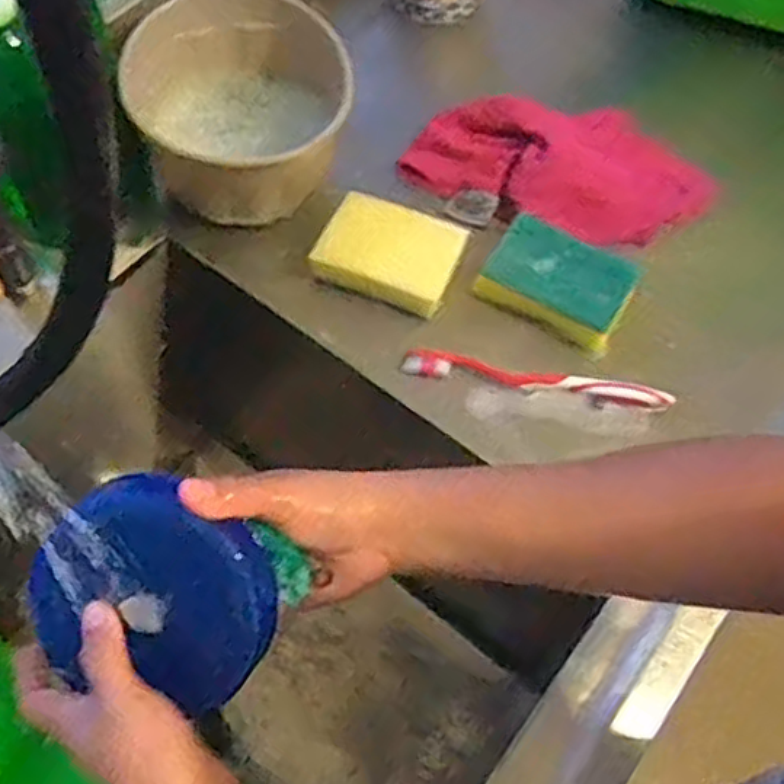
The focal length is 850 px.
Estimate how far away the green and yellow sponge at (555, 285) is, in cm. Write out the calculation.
Edges: (492, 249), (622, 314)
Real size parallel to the image plane ~ 10.9 cm
Size in pixels = sqrt((622 - 492)**2 + (314 - 249)**2) = 145 px
Distance from the camera = focal length * real size / size in pixels = 850 * 10.9 / 145 = 63.9 cm
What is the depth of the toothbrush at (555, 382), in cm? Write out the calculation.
Edges: (403, 359), (675, 403)
Real size parallel to the image plane ~ 19.8 cm
Size in pixels = sqrt((675 - 403)**2 + (403 - 359)**2) = 276 px
Distance from the camera = focal length * real size / size in pixels = 850 * 19.8 / 276 = 61.0 cm
